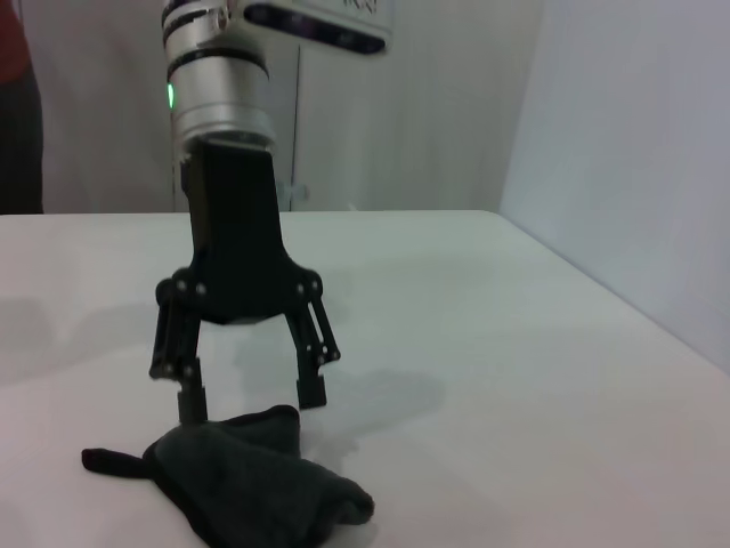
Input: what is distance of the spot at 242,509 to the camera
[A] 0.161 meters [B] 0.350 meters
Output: B
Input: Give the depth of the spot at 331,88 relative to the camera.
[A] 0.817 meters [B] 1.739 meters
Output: B
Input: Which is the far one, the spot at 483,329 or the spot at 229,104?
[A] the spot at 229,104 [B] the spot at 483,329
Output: B
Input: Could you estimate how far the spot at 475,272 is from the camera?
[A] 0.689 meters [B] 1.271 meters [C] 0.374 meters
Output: A
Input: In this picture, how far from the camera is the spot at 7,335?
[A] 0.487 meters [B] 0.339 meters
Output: A
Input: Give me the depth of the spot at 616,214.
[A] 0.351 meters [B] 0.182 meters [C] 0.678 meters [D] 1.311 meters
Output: C
